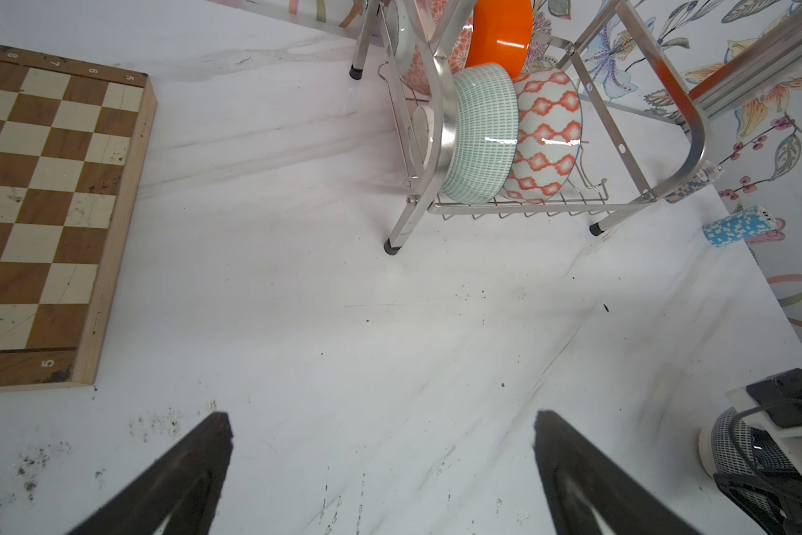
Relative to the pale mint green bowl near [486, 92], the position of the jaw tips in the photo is lower.
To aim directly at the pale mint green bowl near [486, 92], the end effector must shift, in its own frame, up.
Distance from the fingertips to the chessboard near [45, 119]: 12.8 inches.
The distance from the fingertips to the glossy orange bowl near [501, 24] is 13.3 inches.
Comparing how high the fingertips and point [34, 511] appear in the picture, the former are higher.
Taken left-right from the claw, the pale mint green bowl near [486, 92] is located 3.0 inches right.
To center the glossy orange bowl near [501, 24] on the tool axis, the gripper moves 4.4 inches right and 5.3 inches up.
